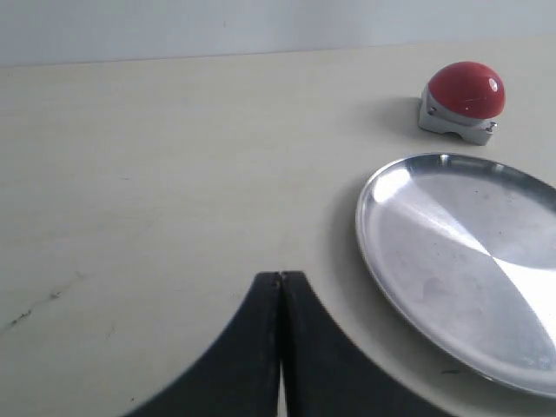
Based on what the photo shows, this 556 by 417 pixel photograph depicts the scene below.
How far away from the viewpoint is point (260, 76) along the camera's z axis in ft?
1.913

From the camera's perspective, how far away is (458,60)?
698 millimetres

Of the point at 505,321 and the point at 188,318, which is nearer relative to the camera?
the point at 188,318

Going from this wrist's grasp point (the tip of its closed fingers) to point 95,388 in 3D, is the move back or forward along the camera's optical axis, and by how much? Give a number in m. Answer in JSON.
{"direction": "forward", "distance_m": 0.153}

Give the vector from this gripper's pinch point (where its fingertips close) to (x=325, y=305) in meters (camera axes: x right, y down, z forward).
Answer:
(0.037, 0.059, 0.217)

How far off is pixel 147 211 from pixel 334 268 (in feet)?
0.569

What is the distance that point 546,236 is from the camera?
0.421 metres

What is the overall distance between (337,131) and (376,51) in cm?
24.5

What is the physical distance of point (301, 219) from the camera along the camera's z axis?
1.314 ft

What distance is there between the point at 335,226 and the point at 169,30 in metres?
0.353

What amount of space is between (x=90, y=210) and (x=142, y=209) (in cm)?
4.3

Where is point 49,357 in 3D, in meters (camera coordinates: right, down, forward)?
(-0.149, 0.110, 0.283)

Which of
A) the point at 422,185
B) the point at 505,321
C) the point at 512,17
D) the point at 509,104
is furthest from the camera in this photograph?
the point at 512,17

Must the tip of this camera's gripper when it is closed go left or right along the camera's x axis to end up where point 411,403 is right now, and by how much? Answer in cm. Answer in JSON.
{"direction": "right", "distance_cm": 1.7}

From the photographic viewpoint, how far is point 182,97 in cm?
52.3

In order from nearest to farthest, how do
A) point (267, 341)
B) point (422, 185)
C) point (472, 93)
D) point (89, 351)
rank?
point (267, 341) < point (89, 351) < point (422, 185) < point (472, 93)

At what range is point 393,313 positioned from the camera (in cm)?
33.9

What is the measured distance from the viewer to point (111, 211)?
379 mm

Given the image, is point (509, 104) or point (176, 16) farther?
point (509, 104)

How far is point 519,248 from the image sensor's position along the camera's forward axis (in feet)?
1.331

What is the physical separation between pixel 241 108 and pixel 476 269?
313mm

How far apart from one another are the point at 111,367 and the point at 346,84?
458mm

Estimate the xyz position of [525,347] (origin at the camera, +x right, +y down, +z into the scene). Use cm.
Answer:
(18.9, 12.1, 32.9)

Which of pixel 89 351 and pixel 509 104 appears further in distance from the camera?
pixel 509 104

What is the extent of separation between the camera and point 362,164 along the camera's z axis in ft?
1.546

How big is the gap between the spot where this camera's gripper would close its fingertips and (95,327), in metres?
0.231

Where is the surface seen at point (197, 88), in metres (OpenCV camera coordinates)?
(-0.100, -0.128, 0.544)
